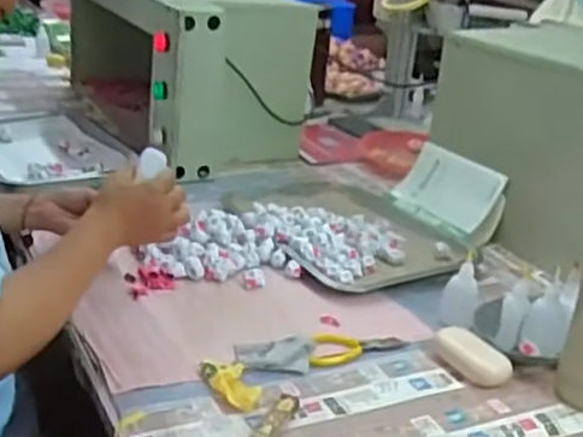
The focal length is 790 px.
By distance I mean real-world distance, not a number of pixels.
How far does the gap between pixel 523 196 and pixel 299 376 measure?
470 millimetres

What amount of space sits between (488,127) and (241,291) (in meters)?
0.452

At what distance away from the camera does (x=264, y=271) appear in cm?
99.8

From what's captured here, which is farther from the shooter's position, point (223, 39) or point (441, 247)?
point (223, 39)

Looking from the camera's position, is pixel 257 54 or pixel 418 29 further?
pixel 418 29

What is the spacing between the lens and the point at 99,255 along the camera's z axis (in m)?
0.820

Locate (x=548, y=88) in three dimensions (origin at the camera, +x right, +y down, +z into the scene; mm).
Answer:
(323, -163, 1023)

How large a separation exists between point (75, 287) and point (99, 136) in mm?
597

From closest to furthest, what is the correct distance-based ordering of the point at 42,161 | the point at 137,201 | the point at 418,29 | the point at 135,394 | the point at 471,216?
the point at 135,394, the point at 137,201, the point at 471,216, the point at 42,161, the point at 418,29

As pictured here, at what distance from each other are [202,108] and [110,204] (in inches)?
17.87

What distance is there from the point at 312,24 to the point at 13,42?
923 millimetres

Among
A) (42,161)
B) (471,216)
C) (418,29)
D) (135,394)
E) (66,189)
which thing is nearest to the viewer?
(135,394)

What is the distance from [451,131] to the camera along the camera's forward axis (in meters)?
1.231

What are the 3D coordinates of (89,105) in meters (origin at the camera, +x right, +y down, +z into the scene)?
(-0.401, -0.225, 1.573)

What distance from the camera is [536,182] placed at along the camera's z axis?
3.525ft

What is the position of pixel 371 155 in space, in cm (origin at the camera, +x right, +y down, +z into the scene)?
(14.2, -11.1, 142.5)

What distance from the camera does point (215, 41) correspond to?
1218mm

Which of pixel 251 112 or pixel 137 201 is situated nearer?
pixel 137 201

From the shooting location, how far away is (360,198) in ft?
4.283

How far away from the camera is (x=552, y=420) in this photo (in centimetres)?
78.4

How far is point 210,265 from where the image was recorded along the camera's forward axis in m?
0.986

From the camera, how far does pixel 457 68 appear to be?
3.946 feet

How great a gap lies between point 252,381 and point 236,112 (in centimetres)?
63.4
